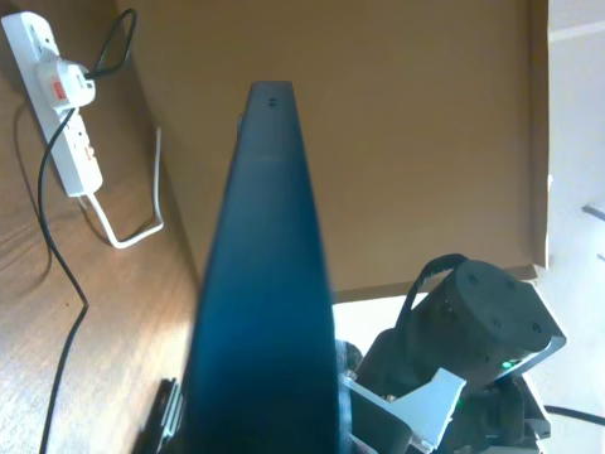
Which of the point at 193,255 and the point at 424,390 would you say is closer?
the point at 424,390

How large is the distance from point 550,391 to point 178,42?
11.384 feet

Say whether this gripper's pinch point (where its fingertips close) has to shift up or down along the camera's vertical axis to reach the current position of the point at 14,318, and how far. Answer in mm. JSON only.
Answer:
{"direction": "down", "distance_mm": 50}

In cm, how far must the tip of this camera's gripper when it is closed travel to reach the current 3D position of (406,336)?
17.9

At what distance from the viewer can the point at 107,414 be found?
1.572ft

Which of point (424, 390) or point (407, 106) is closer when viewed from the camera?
point (424, 390)

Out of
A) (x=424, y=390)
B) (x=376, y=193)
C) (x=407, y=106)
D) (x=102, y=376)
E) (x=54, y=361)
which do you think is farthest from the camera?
(x=376, y=193)

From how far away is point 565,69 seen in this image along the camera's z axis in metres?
2.412

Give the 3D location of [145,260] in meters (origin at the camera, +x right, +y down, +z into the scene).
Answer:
(-0.268, 0.057, 0.680)

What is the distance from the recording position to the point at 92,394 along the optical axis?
0.454 meters

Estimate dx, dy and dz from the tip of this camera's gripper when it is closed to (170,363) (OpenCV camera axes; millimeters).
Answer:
(-225, 208, 611)

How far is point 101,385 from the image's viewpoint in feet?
1.560

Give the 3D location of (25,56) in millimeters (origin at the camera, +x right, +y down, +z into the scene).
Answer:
(-304, -188, 425)

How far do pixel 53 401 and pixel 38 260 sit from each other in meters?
0.143

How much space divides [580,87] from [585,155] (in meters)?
0.409

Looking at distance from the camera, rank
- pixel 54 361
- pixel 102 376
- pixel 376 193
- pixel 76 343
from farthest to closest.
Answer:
1. pixel 376 193
2. pixel 102 376
3. pixel 76 343
4. pixel 54 361

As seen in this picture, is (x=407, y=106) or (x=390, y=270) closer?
(x=407, y=106)

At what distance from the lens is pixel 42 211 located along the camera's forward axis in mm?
424

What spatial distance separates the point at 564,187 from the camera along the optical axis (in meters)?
2.650

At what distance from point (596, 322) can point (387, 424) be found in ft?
11.293

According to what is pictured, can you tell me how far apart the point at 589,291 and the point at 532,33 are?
2664 mm

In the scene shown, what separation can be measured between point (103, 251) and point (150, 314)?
164 millimetres

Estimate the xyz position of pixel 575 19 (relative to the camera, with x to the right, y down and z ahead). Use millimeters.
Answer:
(1436, -1096, 2255)

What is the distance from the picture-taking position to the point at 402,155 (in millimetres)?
869

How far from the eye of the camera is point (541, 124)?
2.767ft

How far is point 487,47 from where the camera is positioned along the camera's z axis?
2.651 ft

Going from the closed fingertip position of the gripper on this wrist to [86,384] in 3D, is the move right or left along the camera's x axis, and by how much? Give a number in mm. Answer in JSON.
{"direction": "left", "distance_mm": 239}
